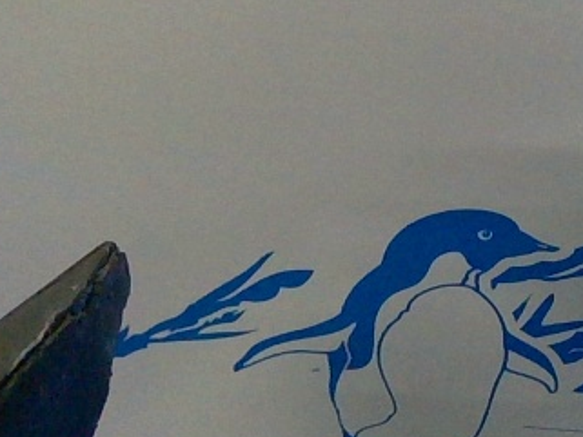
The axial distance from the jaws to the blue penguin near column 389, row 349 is 91 millimetres.
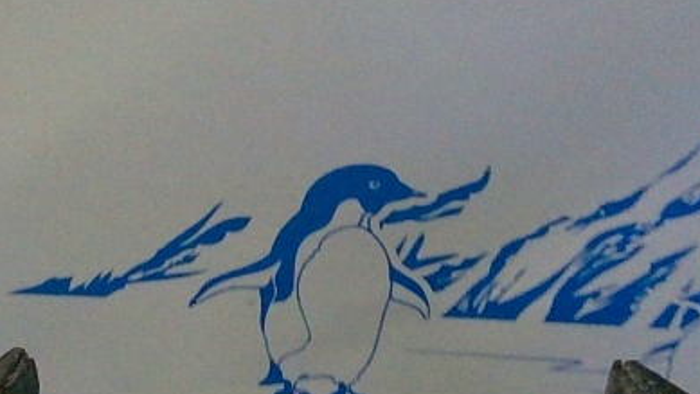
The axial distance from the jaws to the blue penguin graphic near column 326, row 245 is 158 millimetres.
